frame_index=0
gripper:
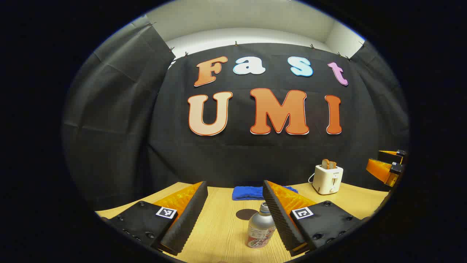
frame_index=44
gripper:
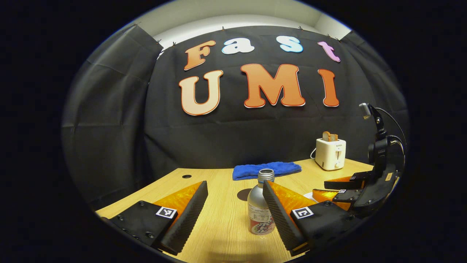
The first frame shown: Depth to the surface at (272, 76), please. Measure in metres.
0.67 meters
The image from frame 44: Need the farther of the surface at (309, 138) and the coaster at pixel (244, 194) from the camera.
the surface at (309, 138)
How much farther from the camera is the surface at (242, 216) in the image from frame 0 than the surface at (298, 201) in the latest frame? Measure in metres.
0.27 meters
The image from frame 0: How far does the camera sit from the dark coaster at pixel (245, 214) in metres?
0.37 meters
